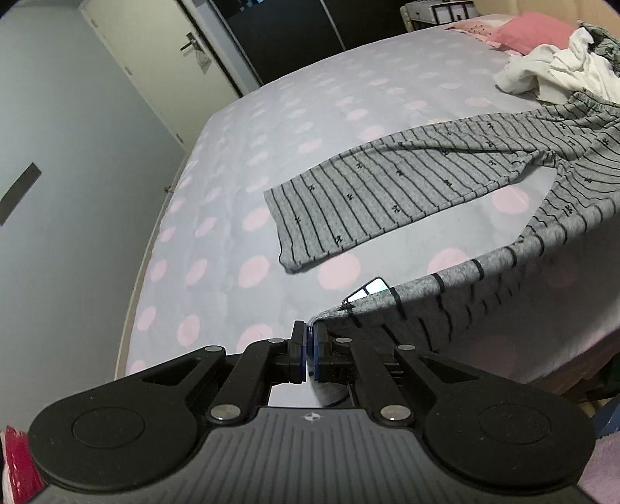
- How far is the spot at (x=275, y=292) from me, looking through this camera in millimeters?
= 463
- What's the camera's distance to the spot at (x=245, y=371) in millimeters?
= 79
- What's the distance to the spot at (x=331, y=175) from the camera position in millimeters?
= 586
